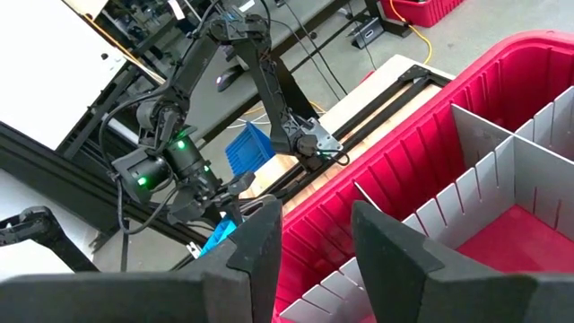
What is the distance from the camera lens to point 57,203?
241.5 centimetres

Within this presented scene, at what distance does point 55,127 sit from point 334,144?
234.7cm

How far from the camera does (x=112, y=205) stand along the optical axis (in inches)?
23.43

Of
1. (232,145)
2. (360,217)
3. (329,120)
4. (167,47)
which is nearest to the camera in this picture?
(360,217)

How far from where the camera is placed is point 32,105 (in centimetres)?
205.8

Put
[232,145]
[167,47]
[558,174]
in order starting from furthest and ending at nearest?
[167,47] → [232,145] → [558,174]

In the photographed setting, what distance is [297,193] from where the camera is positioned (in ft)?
2.544

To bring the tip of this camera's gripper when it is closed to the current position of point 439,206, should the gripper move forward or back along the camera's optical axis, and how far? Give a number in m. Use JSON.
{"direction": "forward", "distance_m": 0.278}

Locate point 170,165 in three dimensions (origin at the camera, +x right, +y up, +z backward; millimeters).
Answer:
(-210, -6, -505)

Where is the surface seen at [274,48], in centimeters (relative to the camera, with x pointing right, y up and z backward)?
(-5.1, 34.9, -88.7)

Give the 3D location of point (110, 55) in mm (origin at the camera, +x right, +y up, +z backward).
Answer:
(-1552, 919, -2469)

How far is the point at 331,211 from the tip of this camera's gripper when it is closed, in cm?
36.8

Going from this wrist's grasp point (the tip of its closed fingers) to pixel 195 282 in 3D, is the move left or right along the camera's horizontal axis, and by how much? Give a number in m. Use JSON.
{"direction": "left", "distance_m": 0.022}

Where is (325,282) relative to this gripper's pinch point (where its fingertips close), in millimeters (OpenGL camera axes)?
(34, -141, -278)

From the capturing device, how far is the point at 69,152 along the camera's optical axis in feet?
7.075

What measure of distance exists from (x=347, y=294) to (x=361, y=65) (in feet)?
7.029

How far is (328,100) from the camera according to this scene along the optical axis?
88.77 inches

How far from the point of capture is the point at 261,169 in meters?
0.916

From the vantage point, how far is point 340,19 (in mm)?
2924

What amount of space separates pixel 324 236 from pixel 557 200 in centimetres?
32.4

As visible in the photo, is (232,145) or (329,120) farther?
(232,145)

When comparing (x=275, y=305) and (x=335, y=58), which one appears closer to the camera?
(x=275, y=305)

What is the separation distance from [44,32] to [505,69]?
281.8cm

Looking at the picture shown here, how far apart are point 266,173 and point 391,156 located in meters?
0.498

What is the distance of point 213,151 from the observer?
8.399 ft

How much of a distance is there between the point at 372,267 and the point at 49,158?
2.024 ft

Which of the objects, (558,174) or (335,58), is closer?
(558,174)
